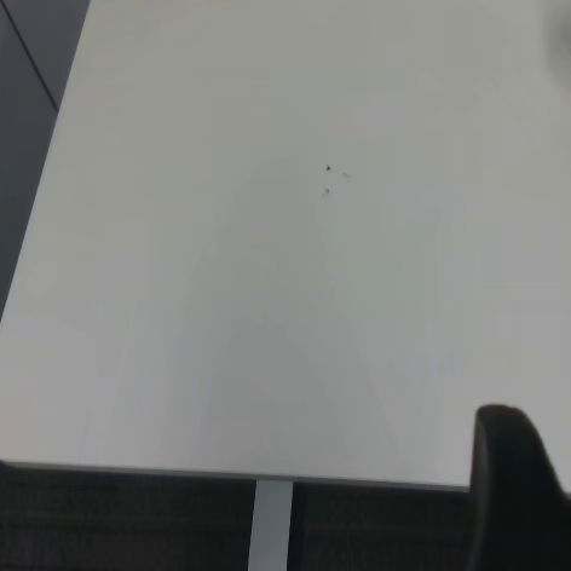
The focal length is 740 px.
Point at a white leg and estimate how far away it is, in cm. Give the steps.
Location: (270, 535)
Edge pixels: (252, 525), (288, 527)
Apparent span = √((288 − 252)² + (527 − 525)²) = 36 px
True span ≈ 5.7 cm
Distance = focal length × true span / apparent span = 740 × 5.7 / 36 = 117.2 cm
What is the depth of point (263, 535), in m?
1.16
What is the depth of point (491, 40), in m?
0.62
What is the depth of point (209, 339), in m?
0.51
